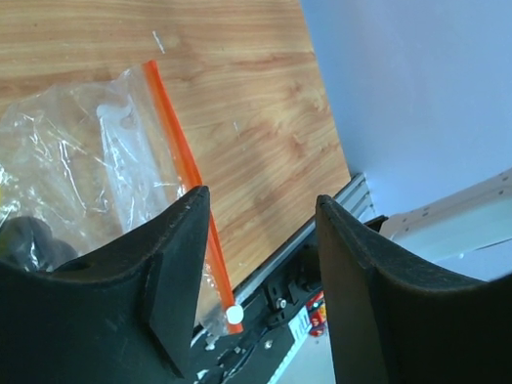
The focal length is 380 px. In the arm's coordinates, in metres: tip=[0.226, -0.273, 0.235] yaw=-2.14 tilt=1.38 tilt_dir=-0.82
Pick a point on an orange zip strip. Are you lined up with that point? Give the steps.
Orange zip strip: pixel (182, 153)
Going straight down, the gripper lands at: (53, 237)
Offset right in the picture ≈ 0.072 m
Offset up in the picture ≈ 0.075 m
Picture right, in the arm's axes = (cos(yaw), sin(yaw)) = (cos(-2.14), sin(-2.14)) = (-0.539, -0.842)
Picture up, in the arm's axes = (-sin(yaw), cos(yaw)) = (0.842, -0.539)
Move = offset right × picture right + offset up × picture up = 0.072 × (-0.539, -0.842) + 0.075 × (0.842, -0.539) = (0.024, -0.101) m
New position = tip + move = (0.226, -0.273) + (0.024, -0.101) = (0.250, -0.374) m
Length of the move = √(0.024² + (-0.101)²) = 0.104 m
Lined up (within 0.02 m)? 0.104 ≥ 0.02, so no
